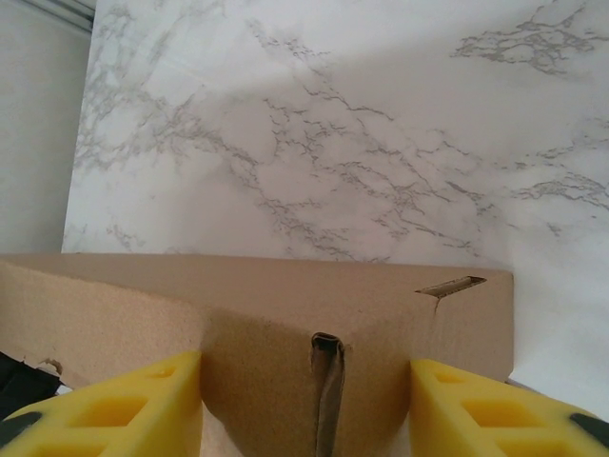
So how far away from us is the surface at x=331, y=69 in this picture? (in centimeters) Tell me briefly.
=> The depth at the surface at x=331, y=69 is 27.0cm.
How much more depth does the surface at x=221, y=184 have than the surface at x=255, y=391? (in centimeters) Use a full sentence.
=> Relative to the surface at x=255, y=391, the surface at x=221, y=184 is further back by 25.6cm.
Estimate depth: the surface at x=454, y=86. (in centimeters) Use a full sentence.
=> Judging by eye, the surface at x=454, y=86 is 21.5cm from the camera.
Find the distance between the surface at x=476, y=285 and the camera. (in centimeters) Use a full sentence.
=> Seen from the camera, the surface at x=476, y=285 lies at a depth of 14.1cm.
Could you work out the distance between the surface at x=318, y=135 and the surface at x=282, y=291? (in centimeters) Use a full sentence.
=> Measured in 3D, the distance from the surface at x=318, y=135 to the surface at x=282, y=291 is 17.9cm.
Depth estimate for the surface at x=282, y=291, please. (in centimeters) Use a full sentence.
=> The distance from the camera to the surface at x=282, y=291 is 11.9cm.
What's the z-distance of the surface at x=318, y=135 from the camera? (in centimeters) Tell me briefly.
=> The surface at x=318, y=135 lies at roughly 27.4cm from the camera.
